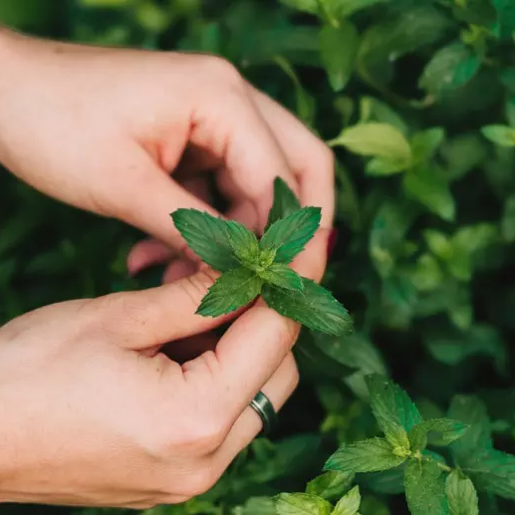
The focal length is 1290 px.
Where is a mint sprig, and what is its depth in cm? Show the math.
Location: (263, 264)
Opposite edges: (177, 210), (351, 320)
Size in pixels = √((351 - 177)² + (320 - 210)²) = 206 px
Real size ≈ 7.2 cm
Distance = focal length · real size / size in pixels = 1290 · 7.2 / 206 = 45.1 cm
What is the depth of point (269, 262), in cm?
45.0
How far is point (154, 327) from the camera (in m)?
0.455
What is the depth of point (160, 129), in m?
0.497
